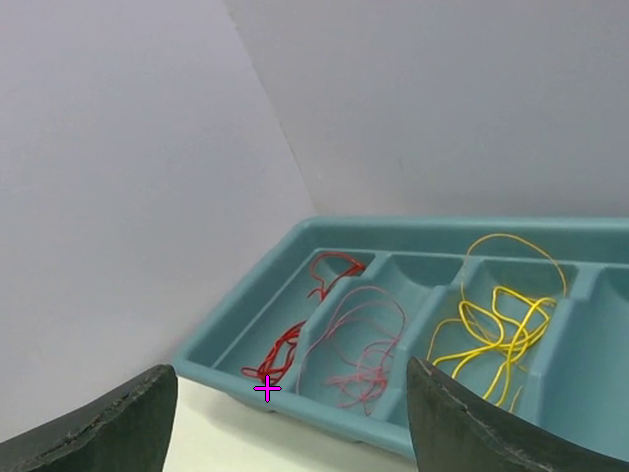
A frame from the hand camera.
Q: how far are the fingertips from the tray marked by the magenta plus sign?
33.1 centimetres
